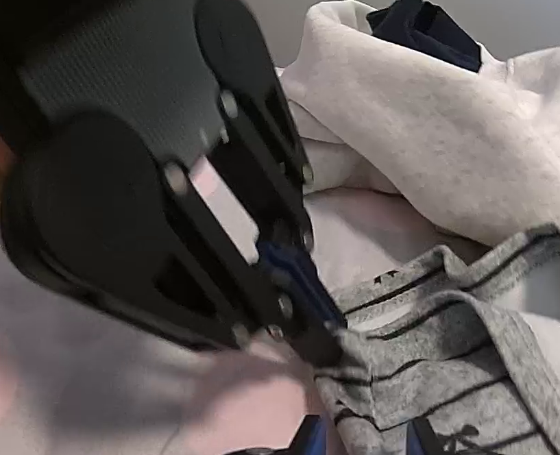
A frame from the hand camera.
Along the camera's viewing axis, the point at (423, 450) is 9.7 centimeters out.
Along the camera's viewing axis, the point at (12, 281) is 24.6 centimeters out.
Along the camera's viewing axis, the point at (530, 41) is 109.8 centimeters out.
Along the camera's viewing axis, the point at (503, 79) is 30.3 centimeters out.
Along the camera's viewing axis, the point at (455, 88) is 21.4 centimeters out.
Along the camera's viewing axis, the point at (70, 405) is 19.6 centimeters out.
